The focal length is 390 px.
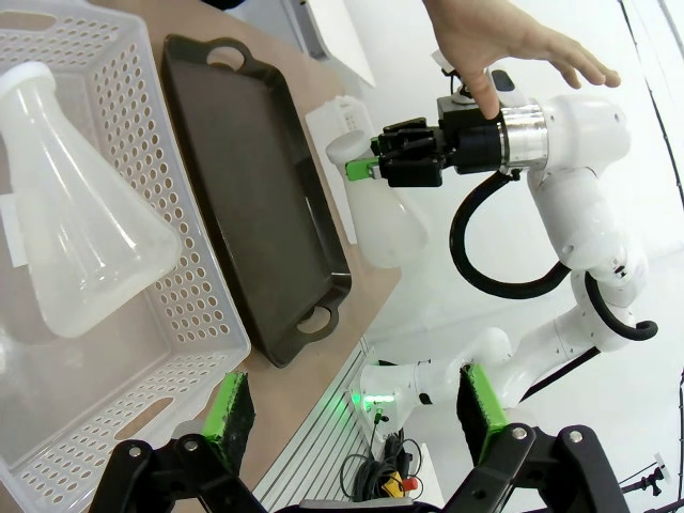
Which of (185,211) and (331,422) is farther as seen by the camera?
(331,422)

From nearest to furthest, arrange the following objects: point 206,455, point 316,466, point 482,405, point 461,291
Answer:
point 206,455 < point 482,405 < point 316,466 < point 461,291

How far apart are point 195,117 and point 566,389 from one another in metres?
1.76

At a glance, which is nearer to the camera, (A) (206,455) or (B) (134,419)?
(A) (206,455)

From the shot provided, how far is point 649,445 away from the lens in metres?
1.35

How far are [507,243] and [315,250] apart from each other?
1381mm

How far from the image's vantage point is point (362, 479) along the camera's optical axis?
35.02 inches

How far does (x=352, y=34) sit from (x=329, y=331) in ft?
4.20

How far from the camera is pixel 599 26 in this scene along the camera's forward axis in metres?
1.18

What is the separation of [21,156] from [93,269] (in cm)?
8.6

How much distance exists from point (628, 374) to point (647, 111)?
3.918ft

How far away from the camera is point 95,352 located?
23.6 centimetres

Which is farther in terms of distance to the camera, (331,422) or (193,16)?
(331,422)

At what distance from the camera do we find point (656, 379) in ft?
4.36

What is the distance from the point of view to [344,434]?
0.88 metres

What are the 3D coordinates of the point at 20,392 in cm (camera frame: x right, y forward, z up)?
(-20.1, 17.2, -8.2)

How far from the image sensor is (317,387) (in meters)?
0.51

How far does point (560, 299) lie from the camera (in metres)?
1.76

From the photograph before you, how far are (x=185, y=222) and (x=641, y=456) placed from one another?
7.361 ft

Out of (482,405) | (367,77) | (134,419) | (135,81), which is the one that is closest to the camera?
(482,405)

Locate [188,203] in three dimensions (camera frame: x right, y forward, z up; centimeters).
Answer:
(-11.3, 26.9, 4.3)

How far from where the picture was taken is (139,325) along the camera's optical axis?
28.3 centimetres

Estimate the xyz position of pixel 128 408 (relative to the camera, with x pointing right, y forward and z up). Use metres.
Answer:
(-0.144, 0.222, -0.100)
